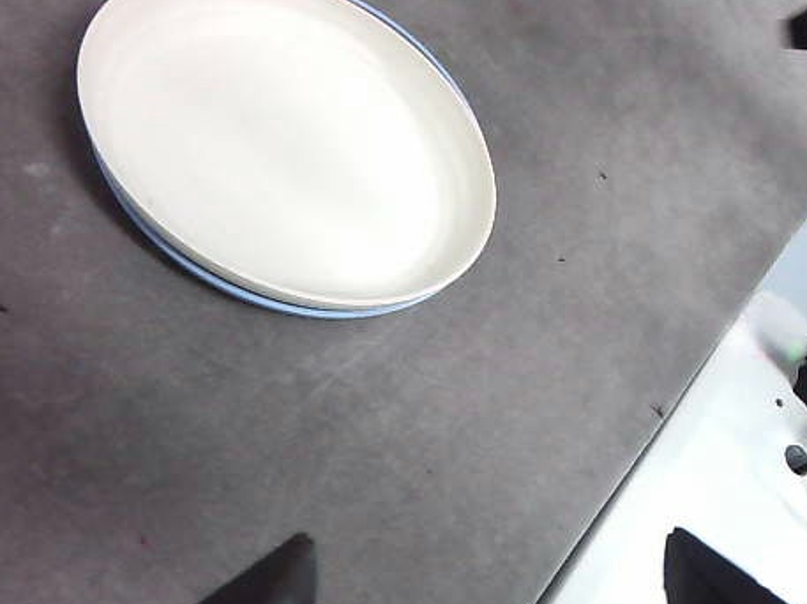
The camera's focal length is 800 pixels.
Prompt: Looking through the gripper camera, what's the vertical distance between the gripper's aim line and the white plate at pixel <283, 135>? Use a full sentence.
Response: Looking through the wrist camera, the vertical separation between the gripper's forward line and the white plate at pixel <283, 135> is 3.5 cm up.

Prompt: Along the gripper's pointing direction, would the blue plate at pixel <207, 272> lie beyond a 10 cm advance?
Response: yep

Prompt: What is the lateral distance, with direction, from the gripper tips to the white plate at pixel <283, 135>? Use a full sentence.
Response: The off-center distance of the white plate at pixel <283, 135> from the gripper centerline is 11.0 cm left.

Prompt: Measured only along the gripper's pointing direction, how far away from the fingertips is the white plate at pixel <283, 135>? Use a full sentence.
Response: For the fingertips to be even with the white plate at pixel <283, 135>, the arm must advance 32.8 cm.

